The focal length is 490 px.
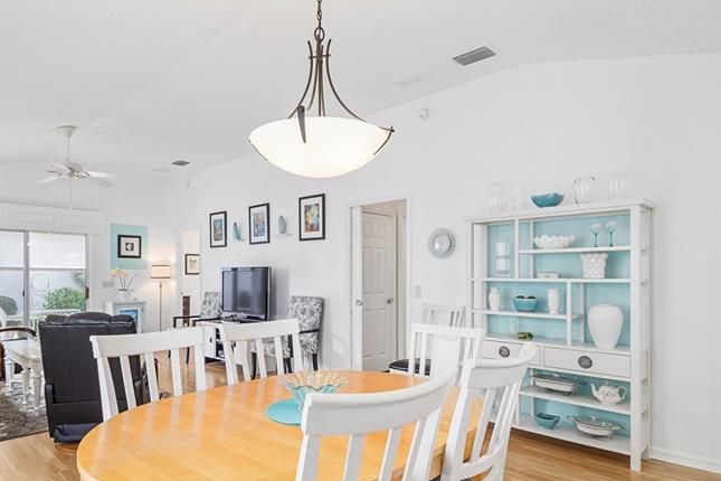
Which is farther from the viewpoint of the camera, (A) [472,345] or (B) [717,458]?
(B) [717,458]

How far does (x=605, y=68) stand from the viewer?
3.71 metres

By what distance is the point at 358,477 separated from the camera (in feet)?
3.53

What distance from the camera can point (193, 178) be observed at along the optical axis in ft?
25.1

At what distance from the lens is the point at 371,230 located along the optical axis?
5933 mm

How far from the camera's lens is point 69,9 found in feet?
8.24

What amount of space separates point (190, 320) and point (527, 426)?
5.56m

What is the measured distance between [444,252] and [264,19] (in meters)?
2.39

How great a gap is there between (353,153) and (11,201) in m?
6.94

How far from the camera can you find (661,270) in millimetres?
3452

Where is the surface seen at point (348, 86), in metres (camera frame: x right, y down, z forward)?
(-0.13, -1.30, 4.34)

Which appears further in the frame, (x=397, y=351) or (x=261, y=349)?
(x=397, y=351)

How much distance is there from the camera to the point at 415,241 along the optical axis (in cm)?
470

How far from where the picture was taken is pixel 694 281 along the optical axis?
3.33m

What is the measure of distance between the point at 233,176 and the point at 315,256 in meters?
2.07

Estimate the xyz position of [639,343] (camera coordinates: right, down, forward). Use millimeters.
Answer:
(1764, 674, 3244)

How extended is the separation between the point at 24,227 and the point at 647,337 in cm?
770

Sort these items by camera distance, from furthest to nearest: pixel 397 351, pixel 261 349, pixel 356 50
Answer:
pixel 397 351 > pixel 356 50 > pixel 261 349

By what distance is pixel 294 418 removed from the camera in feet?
5.52

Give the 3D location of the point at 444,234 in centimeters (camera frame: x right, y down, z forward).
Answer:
(72, -4, 445)

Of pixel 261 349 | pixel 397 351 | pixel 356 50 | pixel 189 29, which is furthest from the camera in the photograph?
pixel 397 351

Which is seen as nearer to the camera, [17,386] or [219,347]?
[17,386]

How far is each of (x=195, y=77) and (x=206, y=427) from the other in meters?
3.12
